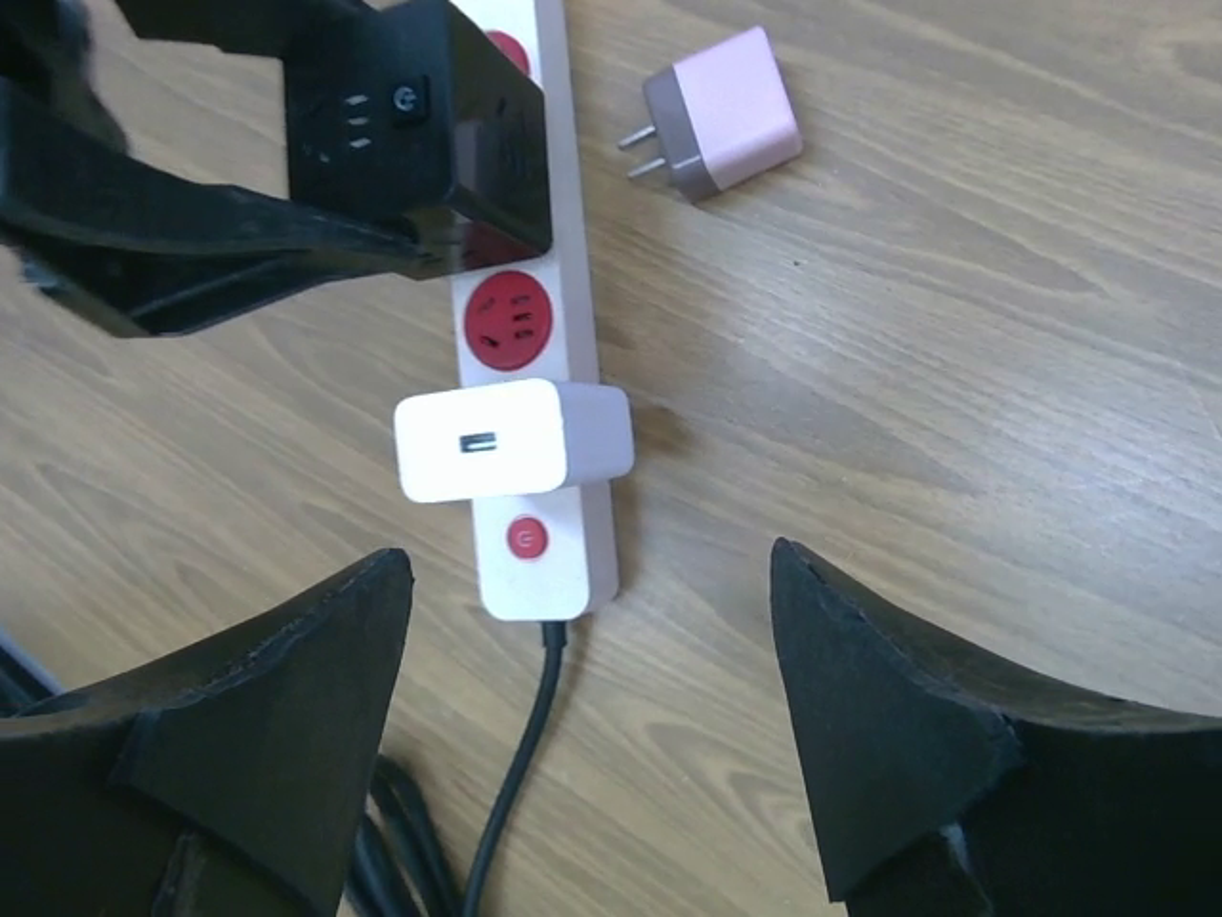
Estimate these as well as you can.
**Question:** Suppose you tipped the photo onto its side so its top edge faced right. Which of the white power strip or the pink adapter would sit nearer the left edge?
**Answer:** The white power strip

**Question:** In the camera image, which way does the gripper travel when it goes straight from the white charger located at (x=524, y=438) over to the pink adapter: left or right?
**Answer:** Right

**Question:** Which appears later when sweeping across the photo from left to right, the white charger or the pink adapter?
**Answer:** The pink adapter

